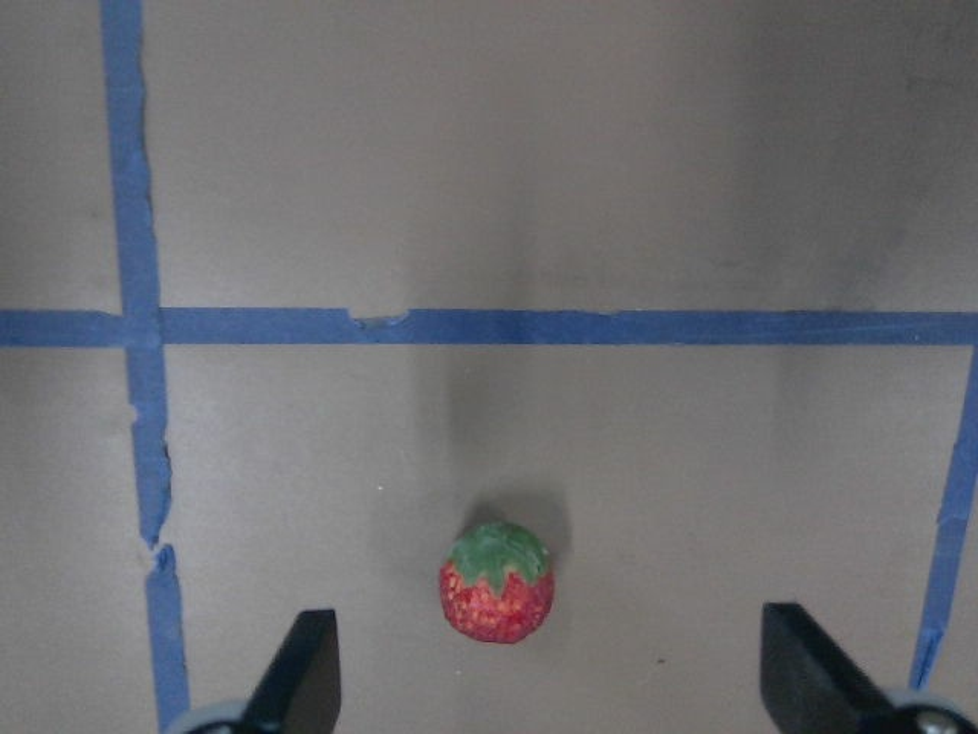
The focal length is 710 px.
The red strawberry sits 7 inches from the camera.
